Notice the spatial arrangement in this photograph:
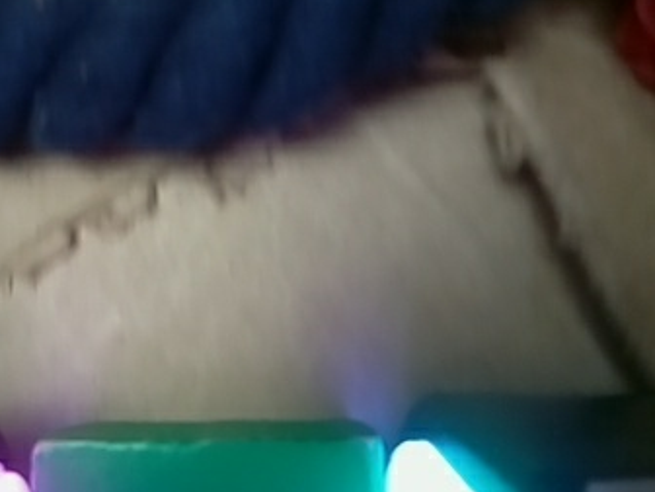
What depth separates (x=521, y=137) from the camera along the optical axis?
7.4 centimetres

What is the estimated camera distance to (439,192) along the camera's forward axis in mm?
73

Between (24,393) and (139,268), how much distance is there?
19mm

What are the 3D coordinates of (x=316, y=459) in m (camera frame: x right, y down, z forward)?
(-0.001, 0.020, 0.062)

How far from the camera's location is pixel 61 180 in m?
0.068

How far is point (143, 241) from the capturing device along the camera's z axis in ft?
0.225

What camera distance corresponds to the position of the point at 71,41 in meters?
0.056

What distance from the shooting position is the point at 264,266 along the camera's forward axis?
0.070m

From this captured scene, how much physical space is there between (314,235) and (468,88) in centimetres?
2.3

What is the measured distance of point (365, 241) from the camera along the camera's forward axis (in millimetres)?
71

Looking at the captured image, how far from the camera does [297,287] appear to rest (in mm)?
70

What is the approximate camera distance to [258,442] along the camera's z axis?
0.061m

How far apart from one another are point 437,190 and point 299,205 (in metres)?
0.015

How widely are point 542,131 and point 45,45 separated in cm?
5.2

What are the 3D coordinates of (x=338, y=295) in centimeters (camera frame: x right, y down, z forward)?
(0.1, 0.5, 7.0)

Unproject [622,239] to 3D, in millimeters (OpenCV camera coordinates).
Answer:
(31, -1, 74)
